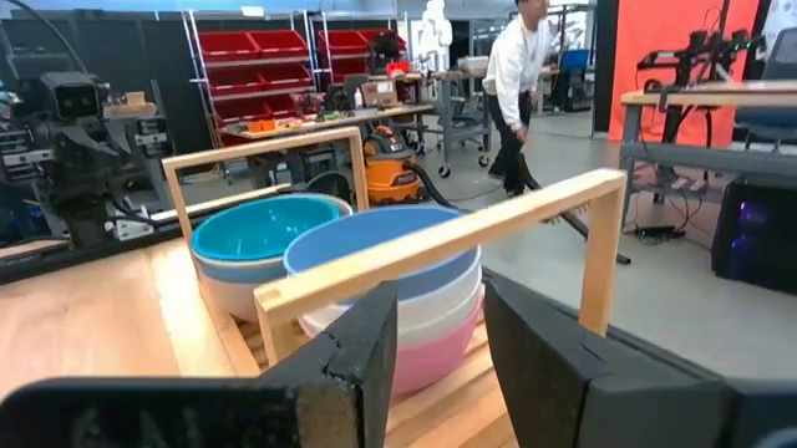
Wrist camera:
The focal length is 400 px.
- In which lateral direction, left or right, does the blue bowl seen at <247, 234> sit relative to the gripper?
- left
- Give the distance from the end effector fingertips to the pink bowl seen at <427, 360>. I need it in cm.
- about 17.8 cm
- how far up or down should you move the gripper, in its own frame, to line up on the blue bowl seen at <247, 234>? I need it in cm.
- down: 11.6 cm
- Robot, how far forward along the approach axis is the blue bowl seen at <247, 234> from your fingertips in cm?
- about 33.7 cm
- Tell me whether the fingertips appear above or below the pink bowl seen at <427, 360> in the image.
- above
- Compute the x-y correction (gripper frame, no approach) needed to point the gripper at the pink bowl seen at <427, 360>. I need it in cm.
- right: 0.8 cm, down: 12.4 cm
